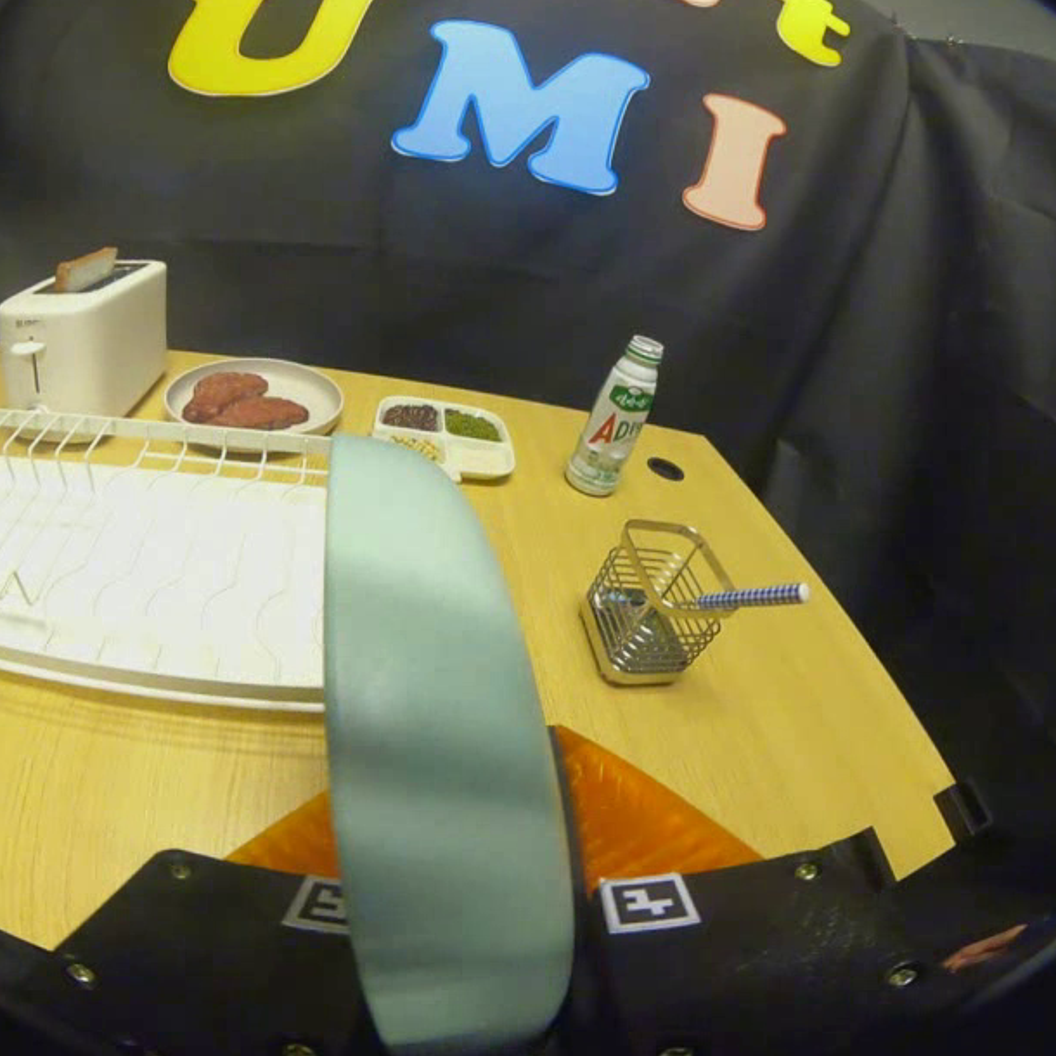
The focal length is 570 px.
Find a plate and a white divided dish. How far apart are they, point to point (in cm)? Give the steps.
Plate: pixel (293, 381), depth ≈ 66.7 cm
White divided dish: pixel (478, 459), depth ≈ 63.5 cm
Gap across the image ≈ 26.8 cm
Depth gap = 66.7 - 63.5 = 3.2 cm
Total distance = √(gap across the image² + depth gap²) = √(26.8² + 3.2²) = 27.0 cm
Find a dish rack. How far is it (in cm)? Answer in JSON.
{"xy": [85, 549], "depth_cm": 36.5}
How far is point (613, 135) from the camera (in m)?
0.71
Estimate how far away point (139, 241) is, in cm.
64.8
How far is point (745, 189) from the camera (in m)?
0.79
